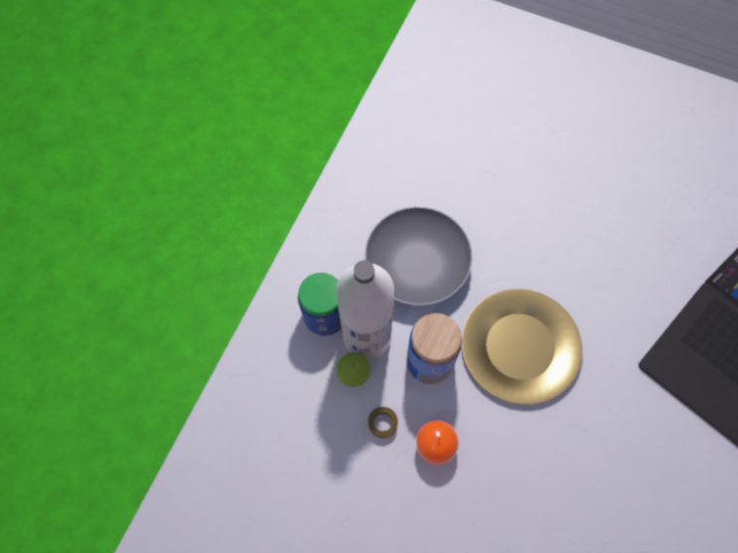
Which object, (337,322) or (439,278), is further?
(439,278)

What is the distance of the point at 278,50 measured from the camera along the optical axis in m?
2.37

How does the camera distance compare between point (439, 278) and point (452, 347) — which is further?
point (439, 278)

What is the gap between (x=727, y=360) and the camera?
122.5 centimetres

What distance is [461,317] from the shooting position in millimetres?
1276

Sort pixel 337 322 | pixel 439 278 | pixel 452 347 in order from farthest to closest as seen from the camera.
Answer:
pixel 439 278 → pixel 337 322 → pixel 452 347

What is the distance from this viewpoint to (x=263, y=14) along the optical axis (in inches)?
95.44

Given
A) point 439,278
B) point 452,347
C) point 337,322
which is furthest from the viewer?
point 439,278

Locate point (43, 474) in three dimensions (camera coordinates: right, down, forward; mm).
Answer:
(-864, 528, 1849)

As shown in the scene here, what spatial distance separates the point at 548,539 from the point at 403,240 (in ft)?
1.92

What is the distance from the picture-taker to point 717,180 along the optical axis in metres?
1.38

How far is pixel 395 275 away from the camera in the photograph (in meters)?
1.30

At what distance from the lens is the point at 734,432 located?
1179 millimetres

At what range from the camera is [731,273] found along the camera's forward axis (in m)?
1.25

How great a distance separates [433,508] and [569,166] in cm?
71.6

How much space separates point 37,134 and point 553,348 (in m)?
1.82

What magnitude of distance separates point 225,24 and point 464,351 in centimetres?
168.2

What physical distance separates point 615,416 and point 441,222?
0.47 m

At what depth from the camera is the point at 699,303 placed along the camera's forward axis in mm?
1268

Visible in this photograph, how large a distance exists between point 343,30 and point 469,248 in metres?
1.39

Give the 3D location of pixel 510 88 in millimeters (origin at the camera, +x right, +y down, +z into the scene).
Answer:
(298, -395, 1465)

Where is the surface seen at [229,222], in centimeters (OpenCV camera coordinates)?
(-42.5, -16.5, 212.3)
